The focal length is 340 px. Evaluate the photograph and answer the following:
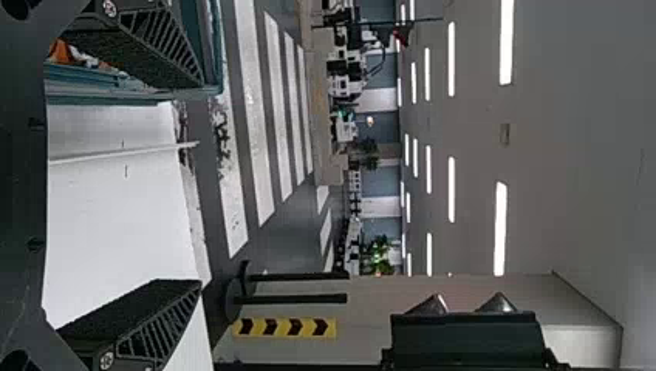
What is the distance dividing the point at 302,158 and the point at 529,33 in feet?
11.478

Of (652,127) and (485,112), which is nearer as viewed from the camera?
(652,127)

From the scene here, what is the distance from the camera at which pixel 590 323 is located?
2.226 m

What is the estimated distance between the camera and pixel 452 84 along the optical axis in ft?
19.670

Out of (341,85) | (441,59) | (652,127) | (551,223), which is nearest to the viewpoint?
(652,127)

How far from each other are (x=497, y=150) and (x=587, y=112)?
5.525 feet

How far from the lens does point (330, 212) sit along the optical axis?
8797mm

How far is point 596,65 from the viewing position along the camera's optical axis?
2333mm

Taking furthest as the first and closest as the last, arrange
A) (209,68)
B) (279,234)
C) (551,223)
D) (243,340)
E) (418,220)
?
(418,220), (279,234), (551,223), (243,340), (209,68)

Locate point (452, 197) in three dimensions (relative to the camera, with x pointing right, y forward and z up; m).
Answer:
(2.336, 6.299, -0.248)

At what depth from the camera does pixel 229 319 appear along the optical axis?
2.444 m

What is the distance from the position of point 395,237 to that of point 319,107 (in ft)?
19.820

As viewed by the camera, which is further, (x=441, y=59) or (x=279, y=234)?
(x=441, y=59)

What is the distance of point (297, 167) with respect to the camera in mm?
5171

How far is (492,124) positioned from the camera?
4.236 metres

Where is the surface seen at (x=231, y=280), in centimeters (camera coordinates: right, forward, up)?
(-72.1, 249.3, -72.1)

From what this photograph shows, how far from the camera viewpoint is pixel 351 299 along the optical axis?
9.141 feet

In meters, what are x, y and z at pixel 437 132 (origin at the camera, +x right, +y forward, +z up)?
(2.421, 7.456, 1.154)

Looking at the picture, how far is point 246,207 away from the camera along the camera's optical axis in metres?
2.961

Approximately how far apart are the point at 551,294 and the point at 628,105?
1.466 meters

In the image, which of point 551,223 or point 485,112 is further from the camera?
point 485,112

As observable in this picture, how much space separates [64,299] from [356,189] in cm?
1117.7

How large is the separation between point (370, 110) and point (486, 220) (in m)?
7.250
